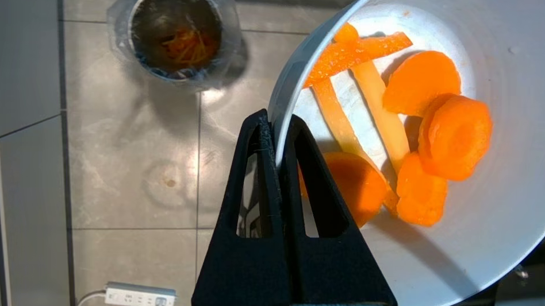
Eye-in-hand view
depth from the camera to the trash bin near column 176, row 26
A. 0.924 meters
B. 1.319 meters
A. 0.924 meters

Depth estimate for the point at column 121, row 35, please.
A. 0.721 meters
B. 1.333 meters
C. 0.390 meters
A. 0.721 meters

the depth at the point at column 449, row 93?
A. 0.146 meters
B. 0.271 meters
A. 0.146 meters

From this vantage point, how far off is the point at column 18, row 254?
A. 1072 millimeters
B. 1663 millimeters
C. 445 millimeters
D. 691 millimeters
D. 691 millimeters

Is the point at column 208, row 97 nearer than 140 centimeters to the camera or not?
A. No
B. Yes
B. Yes

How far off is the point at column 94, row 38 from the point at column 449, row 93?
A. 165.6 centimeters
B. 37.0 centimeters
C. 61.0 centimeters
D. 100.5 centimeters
D. 100.5 centimeters

